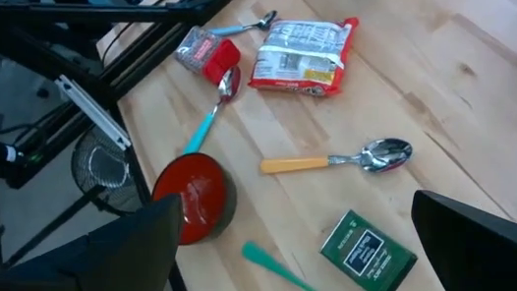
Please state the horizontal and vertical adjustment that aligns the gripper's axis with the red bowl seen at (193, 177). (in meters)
You'd move 0.119 m to the left and 0.120 m down.
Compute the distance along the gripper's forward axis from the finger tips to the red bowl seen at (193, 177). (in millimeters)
It's 289 mm.
